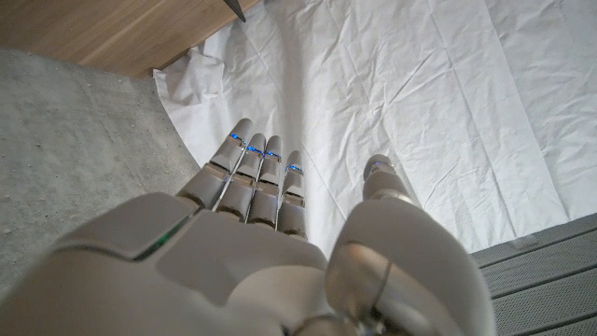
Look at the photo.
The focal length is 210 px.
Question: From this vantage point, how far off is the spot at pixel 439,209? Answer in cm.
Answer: The distance between the lens and the spot at pixel 439,209 is 59 centimetres.

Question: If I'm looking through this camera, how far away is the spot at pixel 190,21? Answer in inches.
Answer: The distance from the camera to the spot at pixel 190,21 is 18 inches.

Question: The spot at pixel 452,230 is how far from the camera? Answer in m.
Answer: The distance between the lens and the spot at pixel 452,230 is 0.60 metres.

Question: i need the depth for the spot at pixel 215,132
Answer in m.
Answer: From the lens, the spot at pixel 215,132 is about 0.58 metres away.

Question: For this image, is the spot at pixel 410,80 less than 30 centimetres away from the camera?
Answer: no

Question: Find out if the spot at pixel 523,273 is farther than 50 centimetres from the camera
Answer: yes

